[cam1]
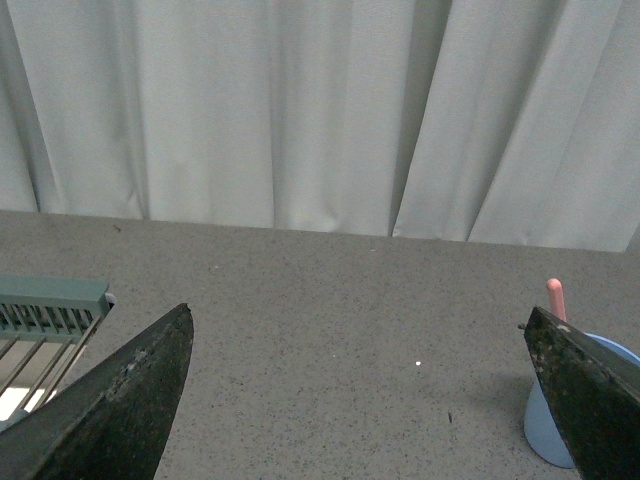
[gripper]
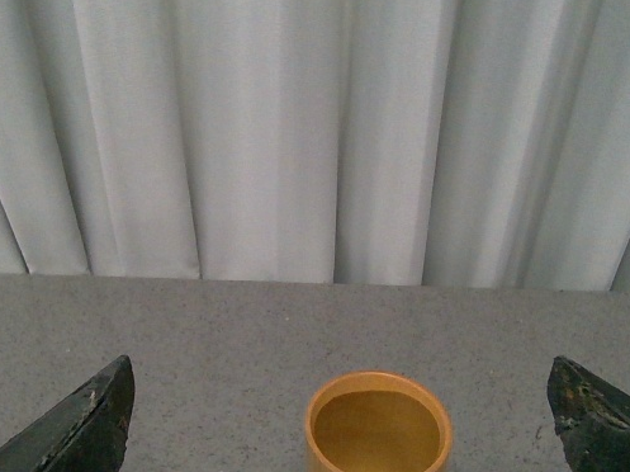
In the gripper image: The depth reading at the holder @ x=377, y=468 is 339 millimetres.
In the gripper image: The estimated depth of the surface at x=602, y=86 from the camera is 570 millimetres.
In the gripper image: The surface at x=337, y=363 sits 508 millimetres from the camera.
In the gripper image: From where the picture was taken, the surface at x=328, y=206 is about 602 millimetres away.
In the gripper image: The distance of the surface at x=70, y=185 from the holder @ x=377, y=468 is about 480 millimetres.
